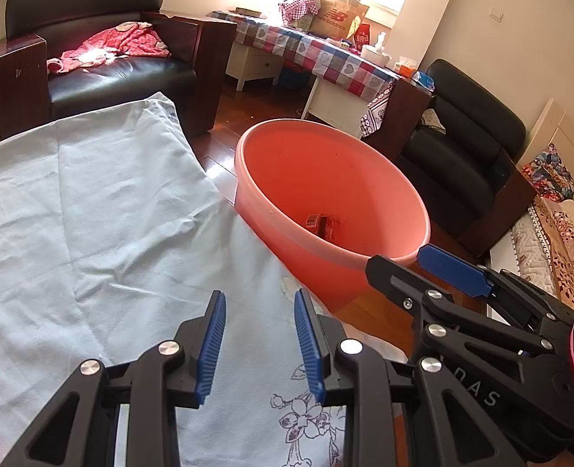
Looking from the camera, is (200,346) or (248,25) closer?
(200,346)

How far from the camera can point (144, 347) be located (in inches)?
5.65

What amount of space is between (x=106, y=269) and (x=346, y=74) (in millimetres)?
1433

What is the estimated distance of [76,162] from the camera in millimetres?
217

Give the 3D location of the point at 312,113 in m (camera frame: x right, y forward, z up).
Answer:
(0.163, 1.514, 0.722)

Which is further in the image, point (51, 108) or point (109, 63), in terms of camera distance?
point (109, 63)

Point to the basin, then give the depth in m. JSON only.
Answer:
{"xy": [335, 196], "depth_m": 0.397}

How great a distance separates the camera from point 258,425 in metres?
0.13

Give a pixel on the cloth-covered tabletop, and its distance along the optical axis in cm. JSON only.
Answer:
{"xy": [67, 217], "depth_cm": 17.9}

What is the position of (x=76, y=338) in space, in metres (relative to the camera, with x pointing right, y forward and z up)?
(-0.137, 0.128, -0.071)

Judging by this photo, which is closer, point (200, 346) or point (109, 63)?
point (200, 346)

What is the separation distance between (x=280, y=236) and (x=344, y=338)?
12.4 cm

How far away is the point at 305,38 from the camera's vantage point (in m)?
1.20

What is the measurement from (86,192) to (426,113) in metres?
1.59

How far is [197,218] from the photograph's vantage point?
8.62 inches

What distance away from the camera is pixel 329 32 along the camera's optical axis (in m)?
1.38

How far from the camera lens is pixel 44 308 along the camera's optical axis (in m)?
0.13

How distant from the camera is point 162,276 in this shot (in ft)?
0.59

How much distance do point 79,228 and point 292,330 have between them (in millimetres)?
192
